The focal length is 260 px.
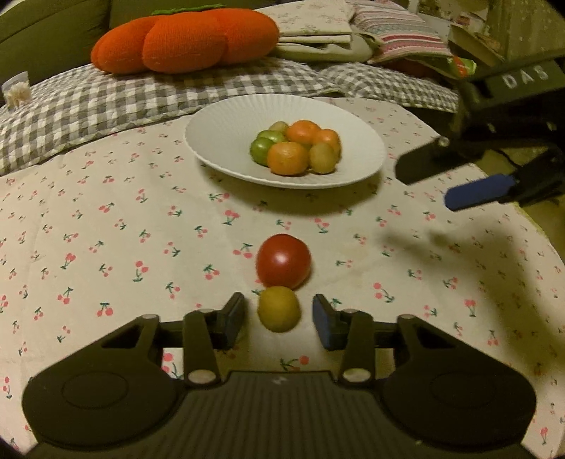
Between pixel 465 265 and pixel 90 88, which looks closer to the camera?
pixel 465 265

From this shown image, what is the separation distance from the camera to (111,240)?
19.0cm

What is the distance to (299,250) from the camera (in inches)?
6.63

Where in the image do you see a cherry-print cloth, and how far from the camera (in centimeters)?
[105, 246], 18.5 centimeters

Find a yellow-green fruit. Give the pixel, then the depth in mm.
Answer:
(279,308), 147 mm

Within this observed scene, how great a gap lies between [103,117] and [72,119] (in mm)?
56

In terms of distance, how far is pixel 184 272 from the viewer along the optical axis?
179 millimetres

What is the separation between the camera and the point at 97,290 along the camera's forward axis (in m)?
0.16

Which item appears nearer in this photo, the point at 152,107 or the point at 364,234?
the point at 364,234

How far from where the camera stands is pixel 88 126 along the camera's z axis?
27.6 cm

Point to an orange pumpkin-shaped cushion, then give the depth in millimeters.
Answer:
[182, 39], 276 millimeters

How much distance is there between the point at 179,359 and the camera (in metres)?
0.14

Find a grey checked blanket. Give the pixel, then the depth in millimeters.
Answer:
(88, 105), 275 millimeters

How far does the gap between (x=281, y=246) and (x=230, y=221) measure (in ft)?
0.21

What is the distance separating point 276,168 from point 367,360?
0.19 metres

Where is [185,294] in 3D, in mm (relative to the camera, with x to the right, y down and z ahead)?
(-63, 39, 167)

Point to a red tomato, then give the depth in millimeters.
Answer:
(283, 260), 163 millimeters

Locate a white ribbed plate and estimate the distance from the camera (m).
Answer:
[219, 134], 0.269 m

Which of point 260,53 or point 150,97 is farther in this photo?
point 260,53

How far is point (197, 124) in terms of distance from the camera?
257mm

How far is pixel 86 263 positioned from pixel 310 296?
0.591 feet

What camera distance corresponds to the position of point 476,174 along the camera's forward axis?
0.32 metres

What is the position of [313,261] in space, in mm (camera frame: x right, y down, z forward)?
(26, 18, 196)
